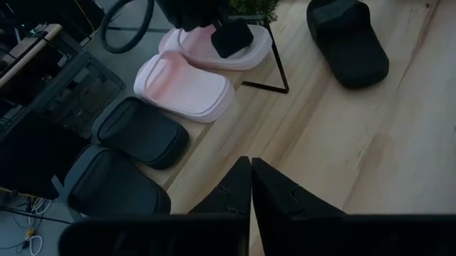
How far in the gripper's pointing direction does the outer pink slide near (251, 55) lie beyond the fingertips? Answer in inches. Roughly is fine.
11 inches.
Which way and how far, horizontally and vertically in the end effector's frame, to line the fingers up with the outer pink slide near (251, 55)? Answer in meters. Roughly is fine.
You'd move 0.02 meters right and 0.04 meters up.
